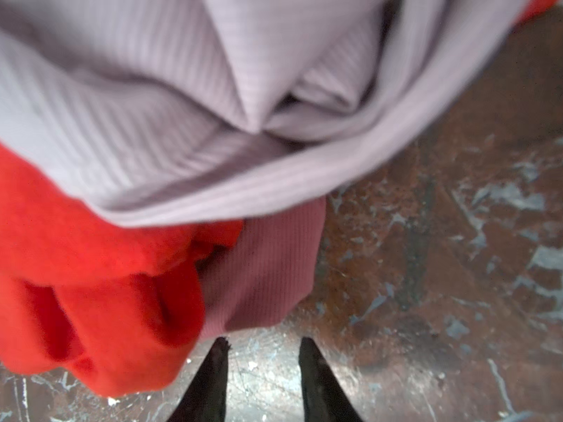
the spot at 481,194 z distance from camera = 10.3 cm
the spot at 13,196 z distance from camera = 4.6 cm
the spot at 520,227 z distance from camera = 10.1 cm
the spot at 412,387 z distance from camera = 10.8 cm
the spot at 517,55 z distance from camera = 10.0 cm
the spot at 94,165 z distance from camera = 3.3 cm
